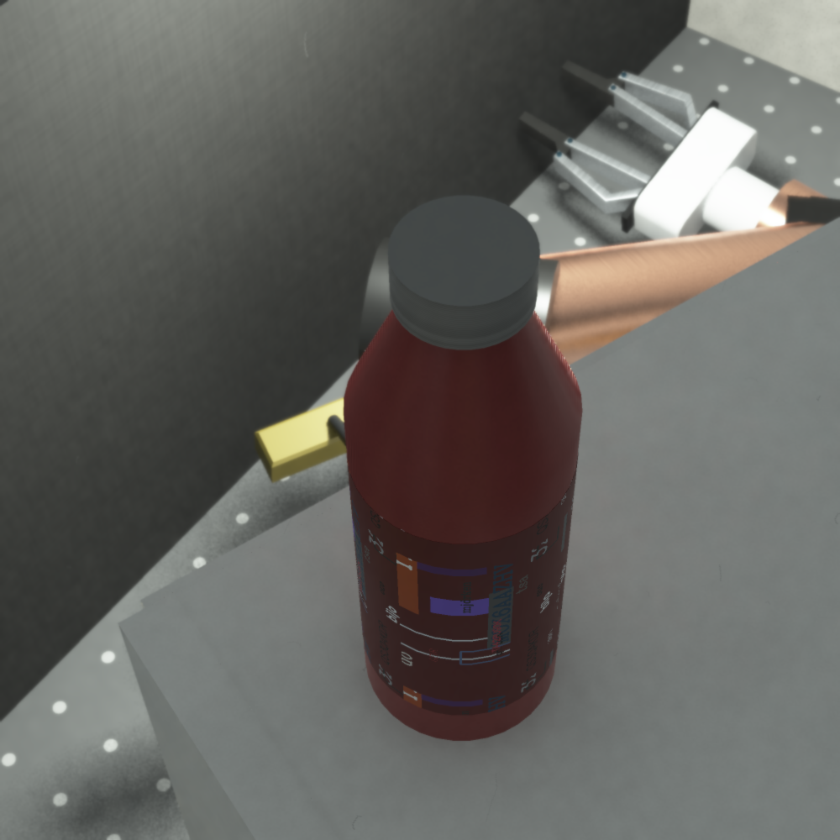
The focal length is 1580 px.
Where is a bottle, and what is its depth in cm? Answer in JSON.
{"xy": [462, 475], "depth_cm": 33.0}
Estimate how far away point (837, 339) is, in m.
0.506
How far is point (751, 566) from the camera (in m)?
0.454
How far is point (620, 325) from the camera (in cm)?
101.4
